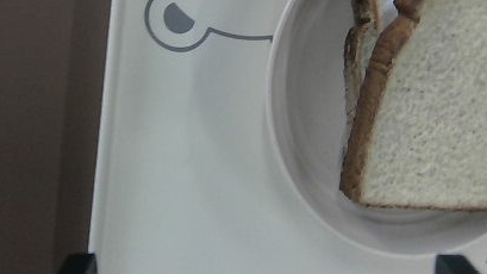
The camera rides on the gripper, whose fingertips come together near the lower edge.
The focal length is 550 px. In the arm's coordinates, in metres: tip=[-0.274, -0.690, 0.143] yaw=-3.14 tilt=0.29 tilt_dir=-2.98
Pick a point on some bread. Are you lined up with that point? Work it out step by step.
Bread: pixel (460, 73)
Going straight down, the gripper lands at: (168, 161)
Offset right in the image ≈ 0.147 m
Offset up in the image ≈ 0.044 m
Image right, in the arm's axes = (cos(yaw), sin(yaw)) = (cos(-3.14), sin(-3.14)) = (-1.000, -0.002)
Image up, in the arm's axes = (-sin(yaw), cos(yaw)) = (0.002, -1.000)
Move = offset right × image right + offset up × image up = 0.147 × (-1.000, -0.002) + 0.044 × (0.002, -1.000) = (-0.147, -0.044) m
Goal = tip + move = (-0.274, -0.690) + (-0.147, -0.044) = (-0.421, -0.734) m
Length of the move = √((-0.147)² + (-0.044)²) = 0.153 m
Lined up (within 0.02 m)? 0.153 ≥ 0.02, so no
